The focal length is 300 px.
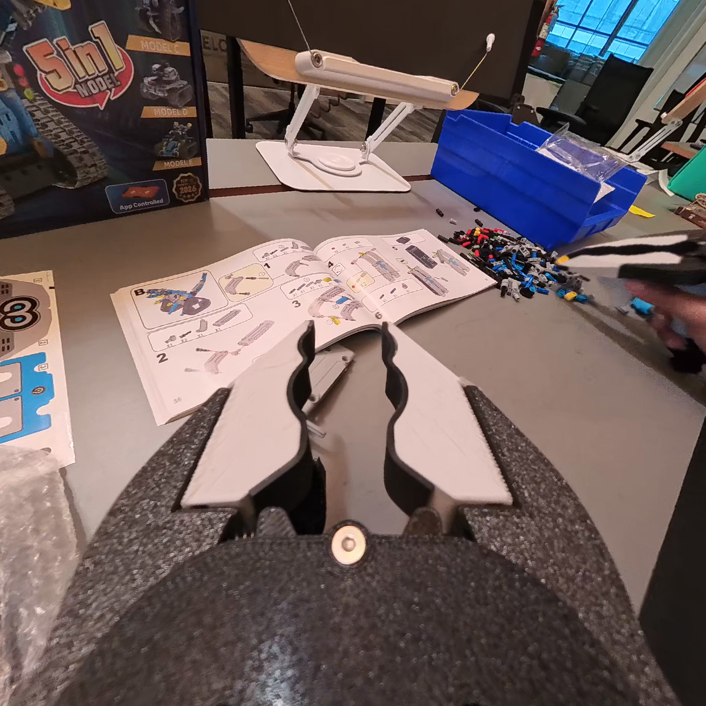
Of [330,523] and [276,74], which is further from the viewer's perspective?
[276,74]

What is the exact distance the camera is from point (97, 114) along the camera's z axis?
22.8 centimetres

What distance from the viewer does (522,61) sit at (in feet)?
4.575

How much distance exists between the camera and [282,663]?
0.039 m

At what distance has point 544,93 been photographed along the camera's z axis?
4173 mm

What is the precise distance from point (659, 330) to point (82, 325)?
1.772 ft

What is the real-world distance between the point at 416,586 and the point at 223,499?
0.135 feet

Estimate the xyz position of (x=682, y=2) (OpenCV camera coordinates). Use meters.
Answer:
(4.306, -4.584, 3.873)

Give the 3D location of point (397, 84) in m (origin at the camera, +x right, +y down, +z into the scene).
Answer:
(0.051, -0.309, 0.340)

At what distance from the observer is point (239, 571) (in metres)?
0.048

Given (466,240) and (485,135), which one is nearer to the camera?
(466,240)

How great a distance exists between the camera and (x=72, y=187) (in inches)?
9.70

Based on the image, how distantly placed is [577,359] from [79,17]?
0.476 m

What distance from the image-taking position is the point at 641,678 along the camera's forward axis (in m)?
0.041

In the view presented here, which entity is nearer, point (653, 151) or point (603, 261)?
point (603, 261)

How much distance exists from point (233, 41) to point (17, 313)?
6.360 feet

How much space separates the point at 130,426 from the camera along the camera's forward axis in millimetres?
171
